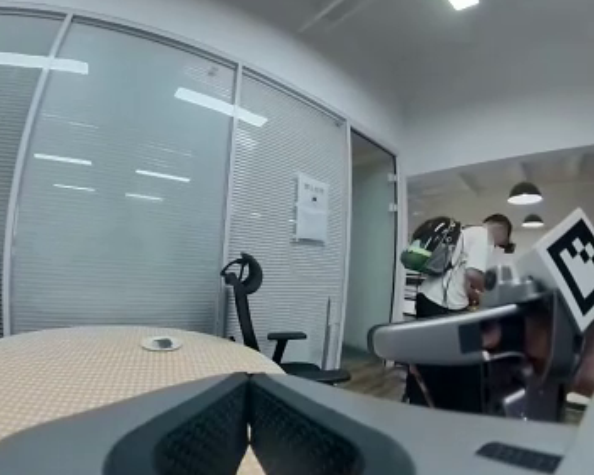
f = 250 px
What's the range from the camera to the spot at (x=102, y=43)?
approximately 92.5 cm

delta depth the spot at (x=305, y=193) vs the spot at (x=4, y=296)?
approximately 119.4 cm

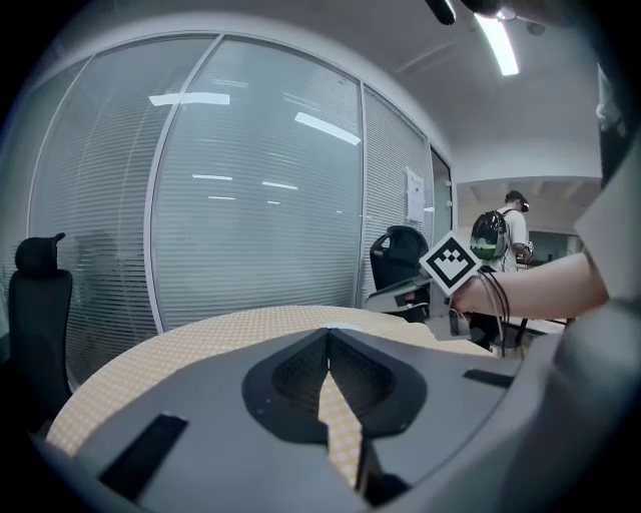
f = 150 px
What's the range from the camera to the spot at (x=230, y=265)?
approximately 58.7 cm

